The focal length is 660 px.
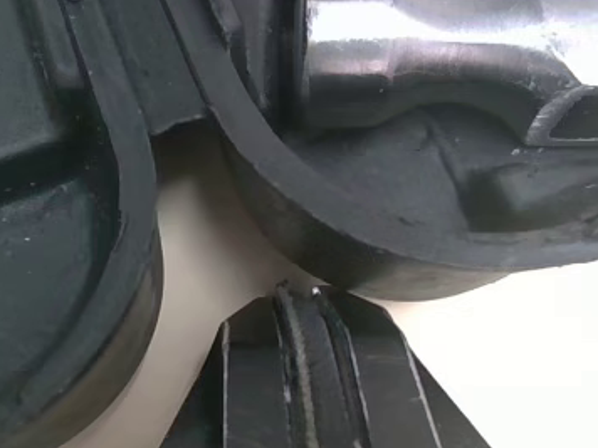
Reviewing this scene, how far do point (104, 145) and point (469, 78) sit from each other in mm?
50

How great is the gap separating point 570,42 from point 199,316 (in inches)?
2.64

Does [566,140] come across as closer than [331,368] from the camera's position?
No

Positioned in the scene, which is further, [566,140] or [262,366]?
[566,140]

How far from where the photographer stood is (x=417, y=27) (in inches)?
3.51

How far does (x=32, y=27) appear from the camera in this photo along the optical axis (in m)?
0.09

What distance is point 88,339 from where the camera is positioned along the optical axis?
68 mm

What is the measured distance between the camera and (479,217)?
96 millimetres

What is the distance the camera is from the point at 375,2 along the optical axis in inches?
3.50

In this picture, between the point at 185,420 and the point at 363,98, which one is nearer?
the point at 185,420

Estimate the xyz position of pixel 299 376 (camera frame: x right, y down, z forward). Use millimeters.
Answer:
(0, 16, 70)

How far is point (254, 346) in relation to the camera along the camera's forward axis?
7.7 centimetres

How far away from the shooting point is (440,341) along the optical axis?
106 millimetres

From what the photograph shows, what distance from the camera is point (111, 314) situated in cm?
7.0

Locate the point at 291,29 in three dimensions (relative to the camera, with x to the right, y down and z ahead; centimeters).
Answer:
(-0.1, -2.9, 9.7)

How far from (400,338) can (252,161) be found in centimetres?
2.7

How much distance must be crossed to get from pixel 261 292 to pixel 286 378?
38 millimetres

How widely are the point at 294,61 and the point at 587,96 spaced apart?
0.04 metres

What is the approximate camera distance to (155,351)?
0.10m

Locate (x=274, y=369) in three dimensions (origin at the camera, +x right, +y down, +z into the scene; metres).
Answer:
(-0.003, 0.016, 0.072)
